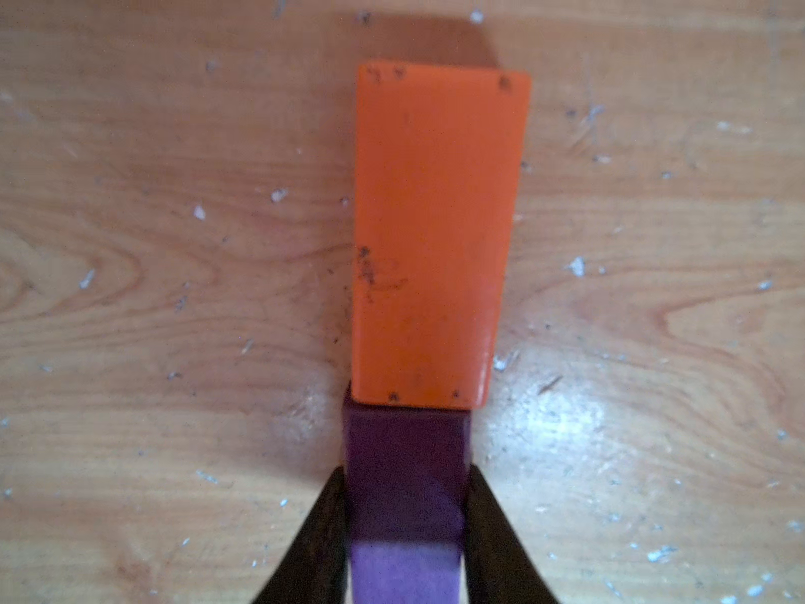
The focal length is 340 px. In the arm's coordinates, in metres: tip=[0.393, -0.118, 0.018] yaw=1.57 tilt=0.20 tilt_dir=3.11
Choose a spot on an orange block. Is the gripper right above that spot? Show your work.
Orange block: pixel (437, 361)
Spot straight below the gripper: (405, 483)
Offset right in the picture ≈ 0.006 m
Offset up in the picture ≈ 0.043 m
Picture right, in the arm's axes = (cos(yaw), sin(yaw)) = (cos(1.57), sin(1.57)) = (0.001, 1.000)
Picture up, in the arm's axes = (-sin(yaw), cos(yaw)) = (-1.000, 0.001)
Move = offset right · picture right + offset up · picture up = 0.006 · (0.001, 1.000) + 0.043 · (-1.000, 0.001) = (-0.043, 0.006) m
Target = tip + move = (0.393, -0.118) + (-0.043, 0.006) = (0.350, -0.112) m
Distance to move = √((-0.043)² + 0.006²) = 0.043 m
Lined up (within 0.02 m)? 0.043 ≥ 0.02, so no
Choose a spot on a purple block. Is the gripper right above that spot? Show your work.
Purple block: pixel (407, 447)
Spot straight below the gripper: (405, 483)
Offset right in the picture ≈ 0.000 m
Offset up in the picture ≈ 0.022 m
Picture right, in the arm's axes = (cos(yaw), sin(yaw)) = (cos(1.57), sin(1.57)) = (0.001, 1.000)
Picture up, in the arm's axes = (-sin(yaw), cos(yaw)) = (-1.000, 0.001)
Move = offset right · picture right + offset up · picture up = 0.000 · (0.001, 1.000) + 0.022 · (-1.000, 0.001) = (-0.022, 0.000) m
Target = tip + move = (0.393, -0.118) + (-0.022, 0.000) = (0.371, -0.118) m
Distance to move = √((-0.022)² + 0.000²) = 0.022 m
Lined up (within 0.02 m)? 0.022 ≥ 0.02, so no
